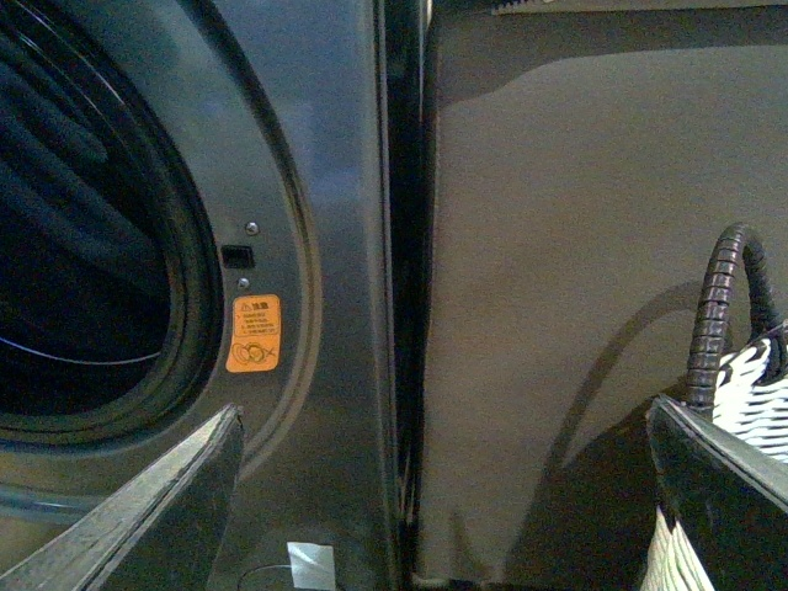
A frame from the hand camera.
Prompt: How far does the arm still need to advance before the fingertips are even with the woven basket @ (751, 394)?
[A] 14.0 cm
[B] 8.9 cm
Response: A

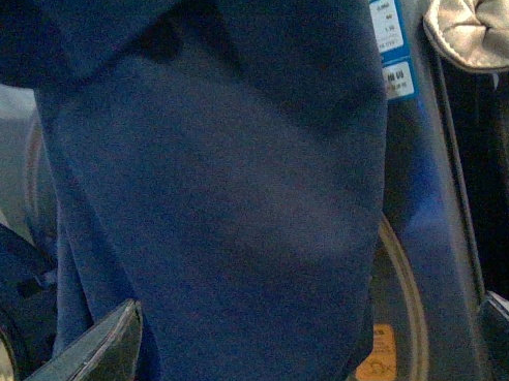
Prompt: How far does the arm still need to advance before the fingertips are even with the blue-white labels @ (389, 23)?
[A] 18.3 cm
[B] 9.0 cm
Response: A

